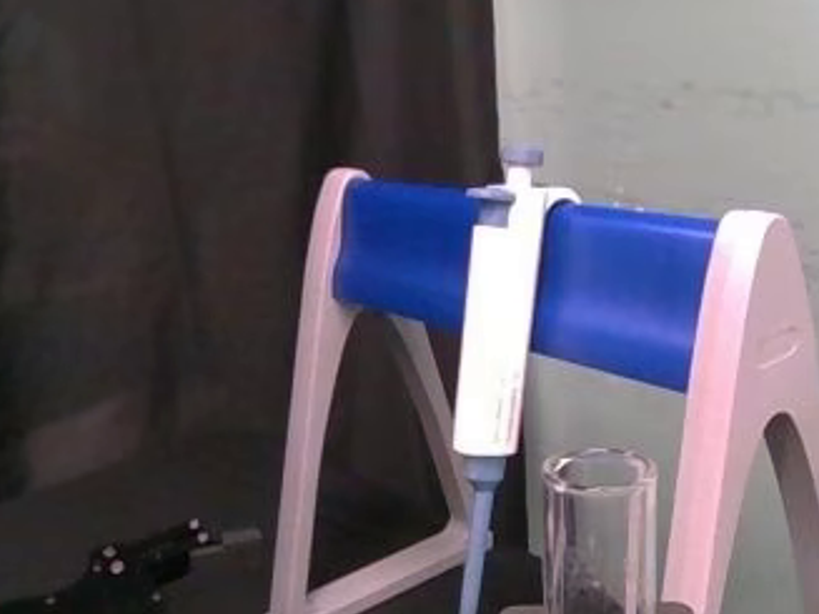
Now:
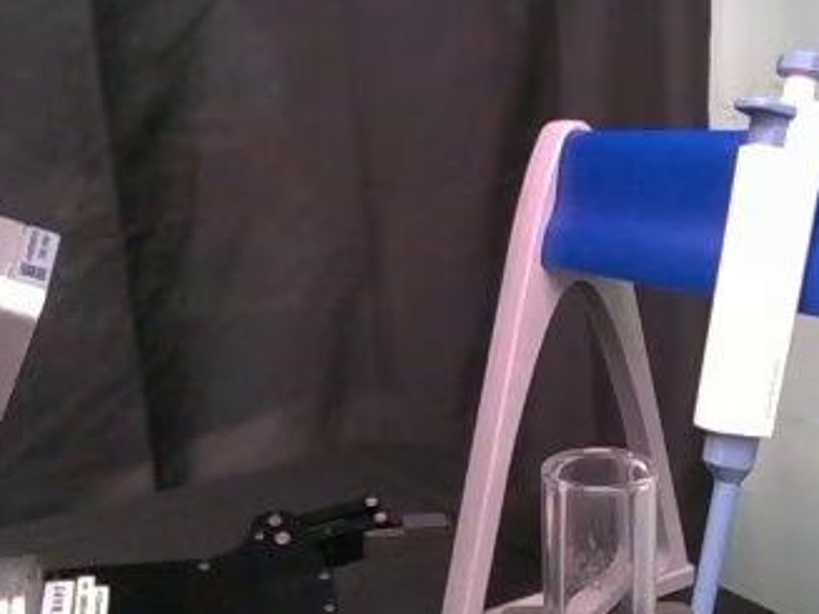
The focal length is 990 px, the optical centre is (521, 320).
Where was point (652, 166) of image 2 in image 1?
[418, 218]
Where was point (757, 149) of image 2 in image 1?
[486, 230]
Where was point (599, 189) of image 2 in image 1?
[376, 238]
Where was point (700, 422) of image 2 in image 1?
[457, 447]
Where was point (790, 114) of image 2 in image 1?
[510, 200]
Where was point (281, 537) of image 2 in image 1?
[116, 567]
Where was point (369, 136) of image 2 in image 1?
[175, 150]
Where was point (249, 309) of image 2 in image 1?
[70, 322]
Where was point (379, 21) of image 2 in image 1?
[176, 40]
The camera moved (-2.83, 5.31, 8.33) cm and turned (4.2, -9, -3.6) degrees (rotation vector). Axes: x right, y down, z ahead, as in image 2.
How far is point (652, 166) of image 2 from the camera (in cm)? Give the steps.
In image 1: (418, 218)
Lens distortion: small
Without the rotation = (418, 218) rotated by (-4.2, 9, 3.6) degrees = (578, 290)
Shift in y = 290 − 166 = 124 px
Pixels from centre = 290 − 320 = -30 px
Depth = (focal length × move down − pixels from centre × move ahead) ÷ shift = (990 × 5.31 − (-30) × 8.33) ÷ 124 = (5256.9 − (-249.9)) ÷ 124 = 5506.8 ÷ 124 = 44.4 cm
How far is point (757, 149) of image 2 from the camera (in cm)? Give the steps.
In image 1: (486, 230)
Lens distortion: small
Without the rotation = (486, 230) rotated by (-4.2, 9, 3.6) degrees = (645, 305)
Shift in y = 305 − 149 = 156 px
Pixels from centre = 305 − 320 = -15 px
Depth = (focal length × move down − pixels from centre × move ahead) ÷ shift = (990 × 5.31 − (-15) × 8.33) ÷ 156 = (5256.9 − (-124.95)) ÷ 156 = 5381.85 ÷ 156 = 34.5 cm
